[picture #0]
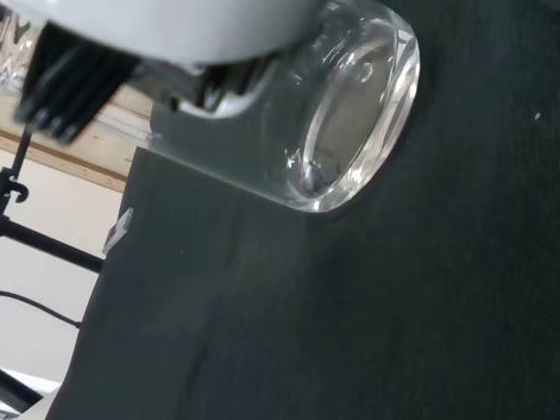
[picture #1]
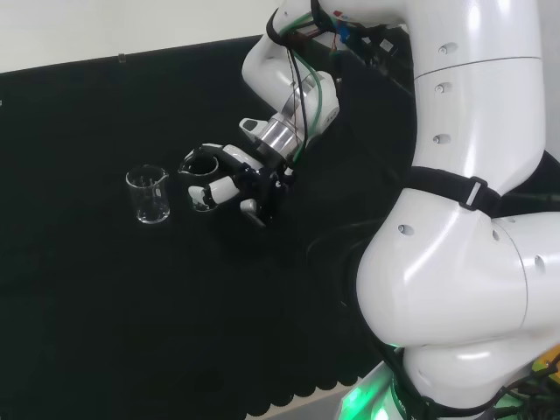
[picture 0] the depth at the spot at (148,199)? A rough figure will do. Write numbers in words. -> Four hundred thirty-seven millimetres
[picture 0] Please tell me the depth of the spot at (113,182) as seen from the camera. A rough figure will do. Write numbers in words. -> One thousand nine hundred forty-five millimetres
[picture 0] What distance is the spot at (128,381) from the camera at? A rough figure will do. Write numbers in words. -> Three hundred twenty-three millimetres
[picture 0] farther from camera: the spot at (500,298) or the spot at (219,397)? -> The spot at (219,397)
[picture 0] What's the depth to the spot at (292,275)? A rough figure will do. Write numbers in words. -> Two hundred eleven millimetres
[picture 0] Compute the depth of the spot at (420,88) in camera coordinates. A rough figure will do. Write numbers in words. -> One hundred eighty-four millimetres
